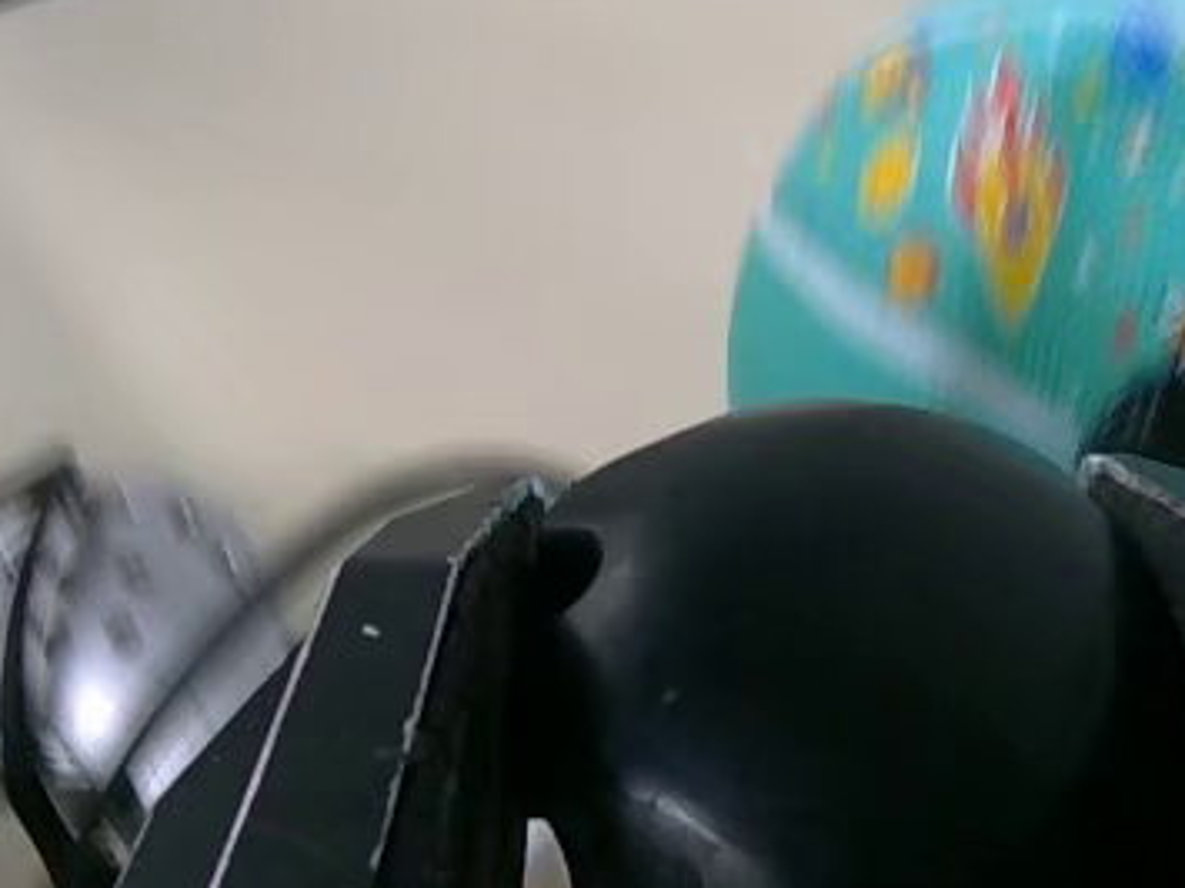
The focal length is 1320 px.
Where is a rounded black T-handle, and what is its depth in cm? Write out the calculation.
Location: (826, 692)
Edge pixels: (552, 822), (1126, 754)
Apparent size = sqrt((1126 - 552)^2 + (822 - 754)^2) = 578 px
Actual size ≈ 3.4 cm
Distance = focal length * actual size / apparent size = 1320 * 3.4 / 578 = 7.8 cm
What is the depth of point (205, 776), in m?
0.06
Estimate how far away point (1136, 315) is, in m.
0.20
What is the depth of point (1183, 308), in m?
0.20
